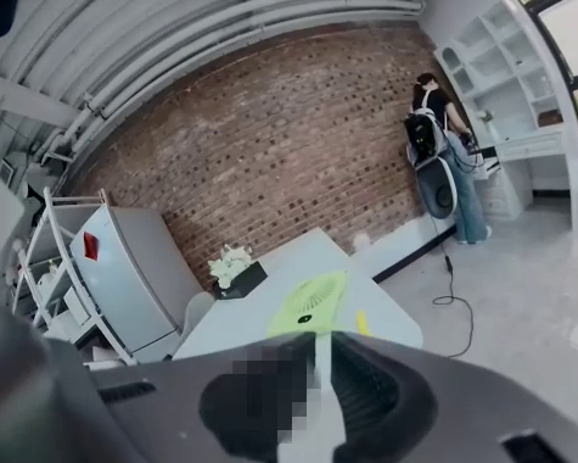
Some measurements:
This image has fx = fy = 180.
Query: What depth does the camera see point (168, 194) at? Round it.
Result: Around 1.45 m
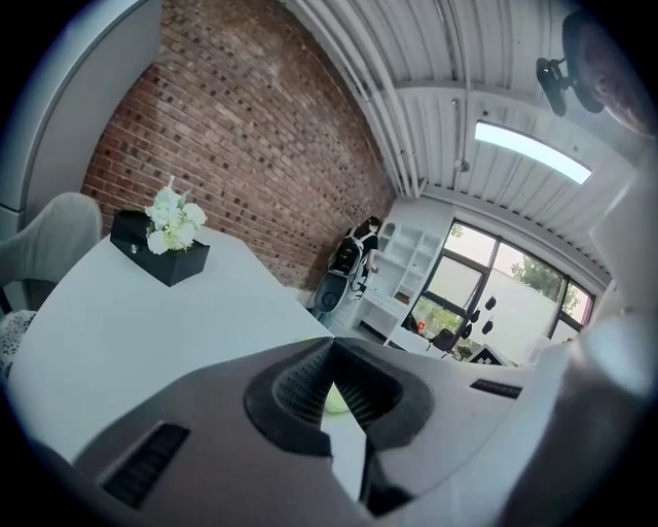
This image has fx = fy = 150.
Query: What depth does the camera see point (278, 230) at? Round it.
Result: Around 1.32 m
